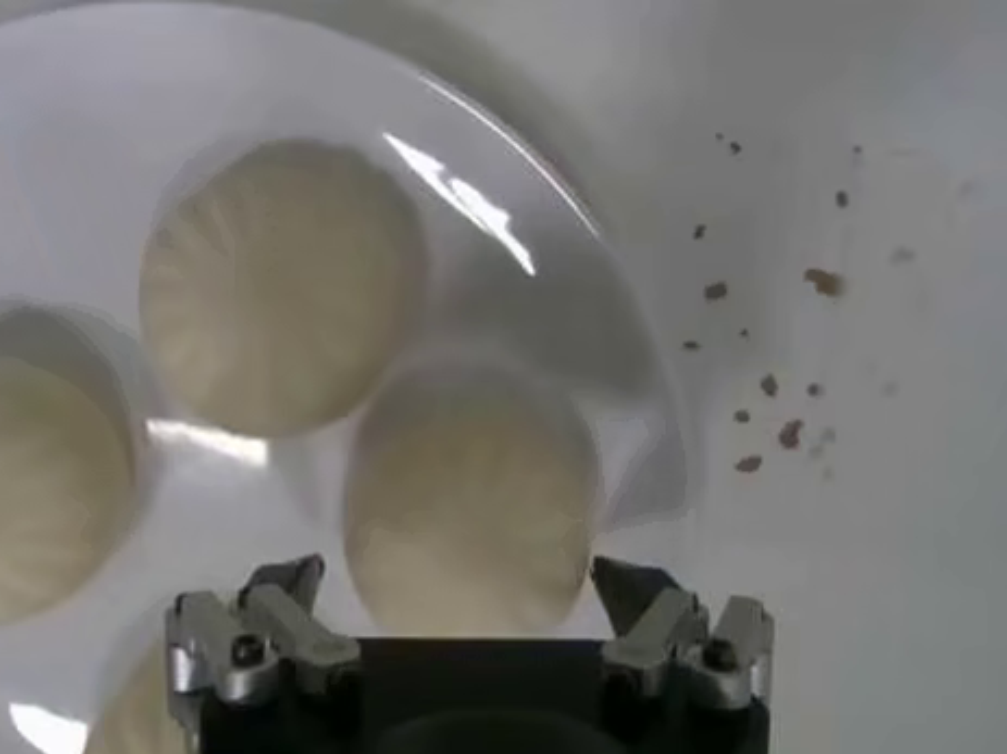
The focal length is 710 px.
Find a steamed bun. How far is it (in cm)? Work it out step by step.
Pixel: (283, 259)
Edge pixels: (197, 411), (361, 157)
Size in the image = √((361 - 197)² + (411 - 157)²) = 302 px
Physical size ≈ 9.1 cm
Distance = focal length · physical size / size in the image = 710 · 9.1 / 302 = 21.4 cm
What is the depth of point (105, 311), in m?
0.229
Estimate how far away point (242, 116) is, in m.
0.214
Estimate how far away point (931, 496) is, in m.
0.266
